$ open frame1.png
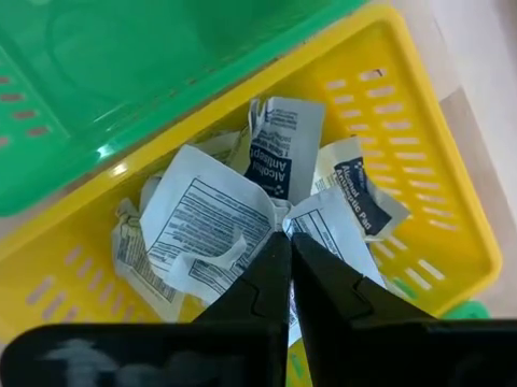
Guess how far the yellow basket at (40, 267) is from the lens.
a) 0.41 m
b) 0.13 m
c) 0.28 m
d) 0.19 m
b

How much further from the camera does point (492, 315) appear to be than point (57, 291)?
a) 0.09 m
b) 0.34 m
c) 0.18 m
a

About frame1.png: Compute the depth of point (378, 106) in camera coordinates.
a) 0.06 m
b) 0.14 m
b

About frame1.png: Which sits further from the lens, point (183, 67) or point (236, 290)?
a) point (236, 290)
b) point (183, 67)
b

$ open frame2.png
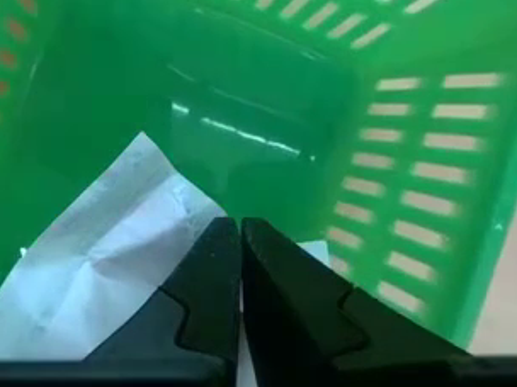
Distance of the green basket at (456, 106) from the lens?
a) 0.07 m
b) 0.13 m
b

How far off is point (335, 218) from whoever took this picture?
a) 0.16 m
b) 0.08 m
a

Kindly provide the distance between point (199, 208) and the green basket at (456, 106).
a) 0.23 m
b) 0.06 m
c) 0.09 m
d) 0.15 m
b

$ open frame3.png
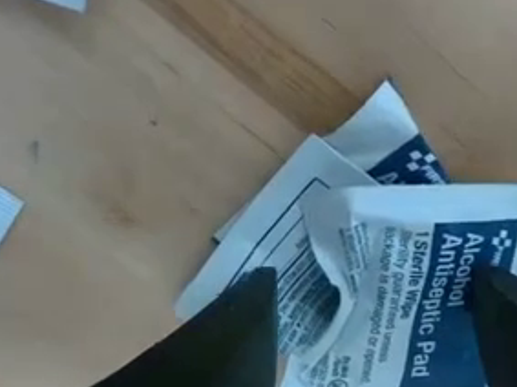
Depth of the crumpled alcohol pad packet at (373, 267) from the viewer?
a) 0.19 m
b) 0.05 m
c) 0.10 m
c

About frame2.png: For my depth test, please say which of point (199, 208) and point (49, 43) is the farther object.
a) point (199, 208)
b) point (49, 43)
b

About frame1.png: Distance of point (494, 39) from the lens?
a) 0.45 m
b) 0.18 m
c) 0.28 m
b

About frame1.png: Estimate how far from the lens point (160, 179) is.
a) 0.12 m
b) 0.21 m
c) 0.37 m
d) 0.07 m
a

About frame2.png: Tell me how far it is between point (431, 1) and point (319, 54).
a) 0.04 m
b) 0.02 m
a

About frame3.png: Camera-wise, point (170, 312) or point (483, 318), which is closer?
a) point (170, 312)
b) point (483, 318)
b

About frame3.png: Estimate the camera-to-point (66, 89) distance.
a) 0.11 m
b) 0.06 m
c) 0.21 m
a

